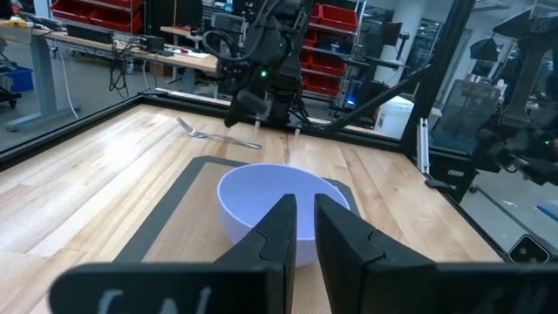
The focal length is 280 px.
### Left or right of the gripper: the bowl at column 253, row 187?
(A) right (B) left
B

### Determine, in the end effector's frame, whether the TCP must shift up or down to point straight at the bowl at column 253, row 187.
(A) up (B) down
B

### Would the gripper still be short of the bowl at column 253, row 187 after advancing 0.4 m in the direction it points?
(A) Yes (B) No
B

